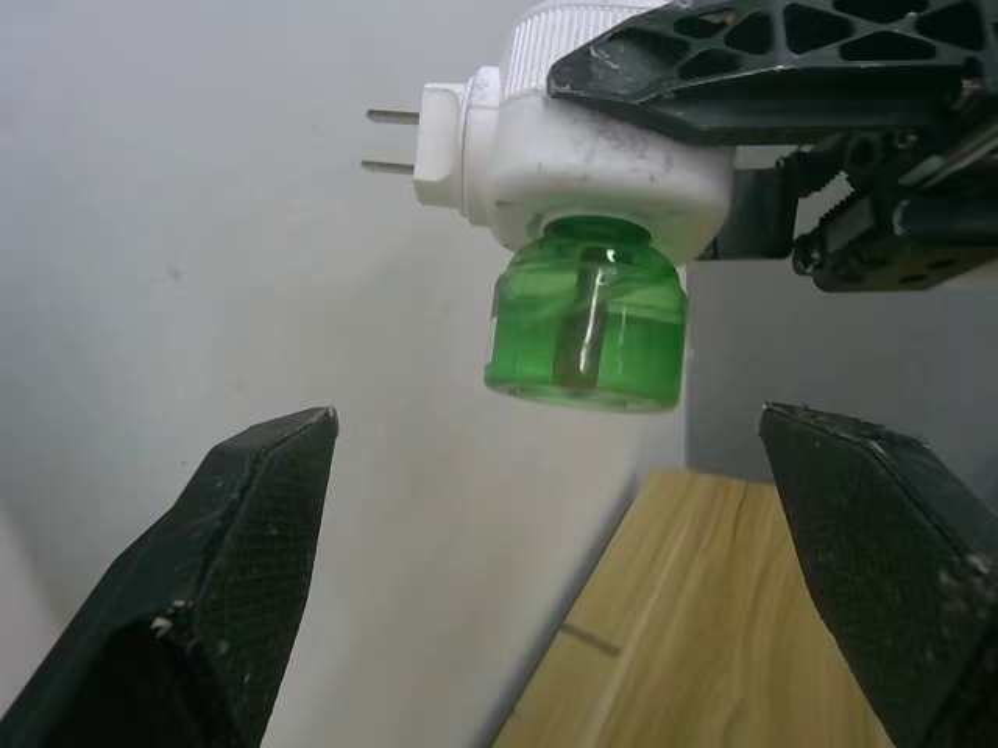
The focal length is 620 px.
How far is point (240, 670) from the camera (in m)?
0.07
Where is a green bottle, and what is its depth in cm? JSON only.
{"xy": [590, 299], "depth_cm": 11.5}
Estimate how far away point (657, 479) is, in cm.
57.4
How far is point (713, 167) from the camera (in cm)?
10.9
